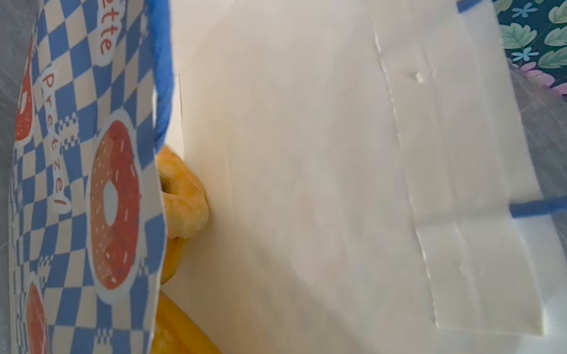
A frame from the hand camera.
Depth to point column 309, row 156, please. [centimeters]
24.9
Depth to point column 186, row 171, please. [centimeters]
31.2
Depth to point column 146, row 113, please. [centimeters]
8.5
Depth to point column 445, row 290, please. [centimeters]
18.6
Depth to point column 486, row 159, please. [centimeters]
17.5
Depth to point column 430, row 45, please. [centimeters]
18.6
